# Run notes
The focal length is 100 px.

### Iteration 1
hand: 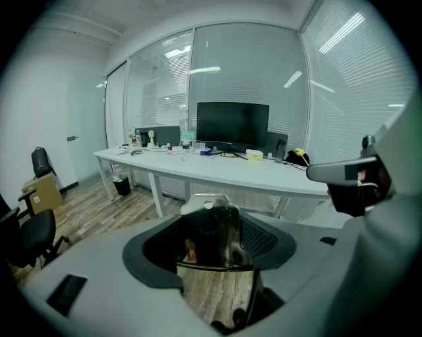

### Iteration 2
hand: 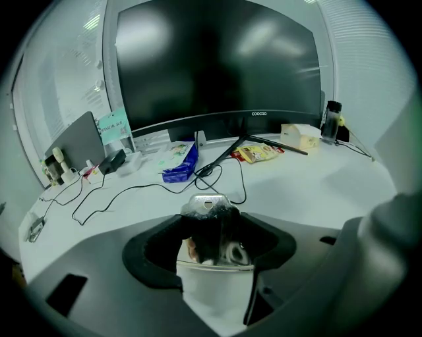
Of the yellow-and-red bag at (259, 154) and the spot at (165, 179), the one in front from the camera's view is the spot at (165, 179).
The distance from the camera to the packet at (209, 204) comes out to 0.100 meters.
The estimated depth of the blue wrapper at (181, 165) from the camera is 0.193 meters.
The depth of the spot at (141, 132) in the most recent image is 0.186 meters.
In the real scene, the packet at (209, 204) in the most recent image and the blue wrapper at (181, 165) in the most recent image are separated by 0.117 meters, point to point.
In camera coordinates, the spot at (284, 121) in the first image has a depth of 0.772 meters.
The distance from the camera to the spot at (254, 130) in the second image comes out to 0.350 meters.
